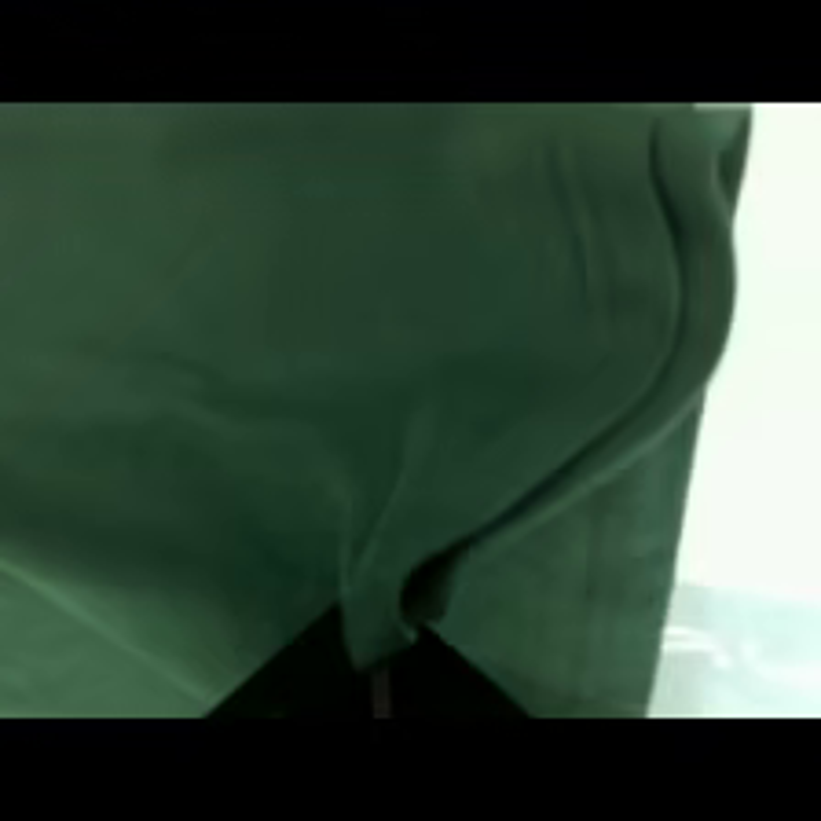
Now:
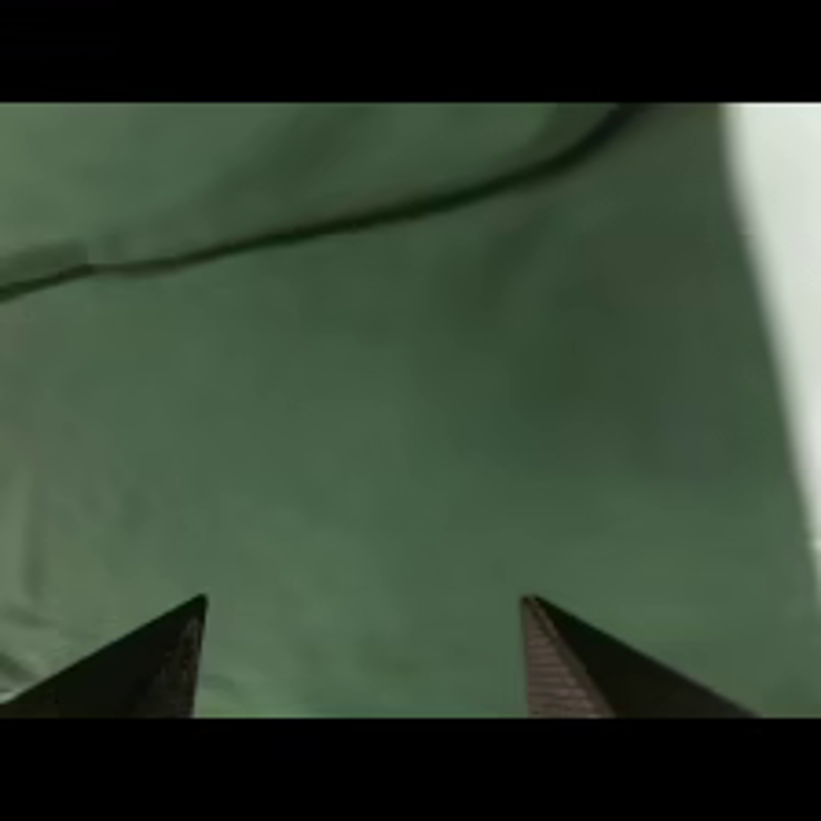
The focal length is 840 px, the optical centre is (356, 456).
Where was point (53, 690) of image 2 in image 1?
on the gripper
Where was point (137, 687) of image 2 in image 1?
on the gripper
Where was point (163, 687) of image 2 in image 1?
on the gripper
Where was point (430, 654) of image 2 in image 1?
out of view
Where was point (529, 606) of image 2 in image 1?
on the gripper
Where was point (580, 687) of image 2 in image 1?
on the gripper
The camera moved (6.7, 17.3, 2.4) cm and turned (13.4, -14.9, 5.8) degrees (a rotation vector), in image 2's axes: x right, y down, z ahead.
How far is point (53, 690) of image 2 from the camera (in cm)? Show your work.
Match in image 1: it moves with the camera, so can't triangulate
Estimated depth ≈ 14.0 cm
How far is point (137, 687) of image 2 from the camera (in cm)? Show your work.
Match in image 1: it moves with the camera, so can't triangulate
Estimated depth ≈ 14.8 cm
